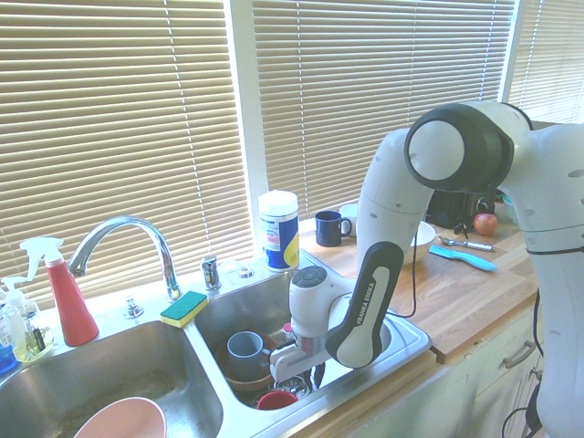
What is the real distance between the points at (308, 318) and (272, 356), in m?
0.127
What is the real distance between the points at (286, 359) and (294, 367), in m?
0.038
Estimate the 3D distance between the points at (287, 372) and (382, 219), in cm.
43.5
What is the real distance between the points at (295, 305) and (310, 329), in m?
0.064
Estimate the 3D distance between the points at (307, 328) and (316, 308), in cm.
5.7
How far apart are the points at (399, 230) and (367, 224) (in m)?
0.047
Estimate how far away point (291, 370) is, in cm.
77.5
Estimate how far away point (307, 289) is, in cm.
67.6
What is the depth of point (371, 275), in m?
0.532
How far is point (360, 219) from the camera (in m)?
0.539
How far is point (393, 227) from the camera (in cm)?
52.5
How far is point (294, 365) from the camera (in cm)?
77.3
